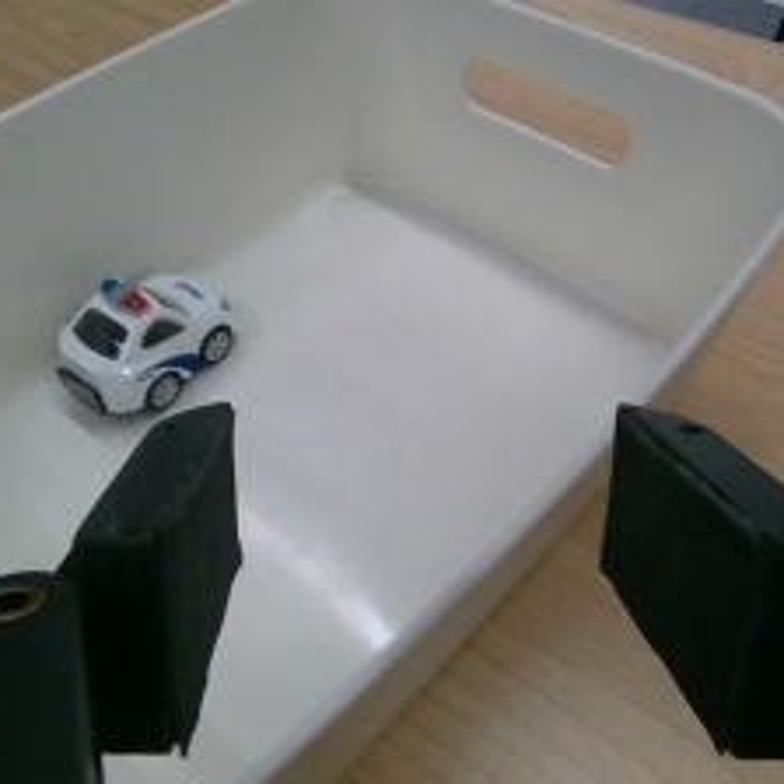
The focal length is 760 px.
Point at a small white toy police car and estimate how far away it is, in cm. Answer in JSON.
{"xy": [148, 334], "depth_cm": 26.1}
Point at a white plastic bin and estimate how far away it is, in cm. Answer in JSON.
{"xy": [484, 281], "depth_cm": 30.9}
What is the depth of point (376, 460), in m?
0.261
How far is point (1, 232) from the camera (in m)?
0.250
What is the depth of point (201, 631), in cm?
8.2
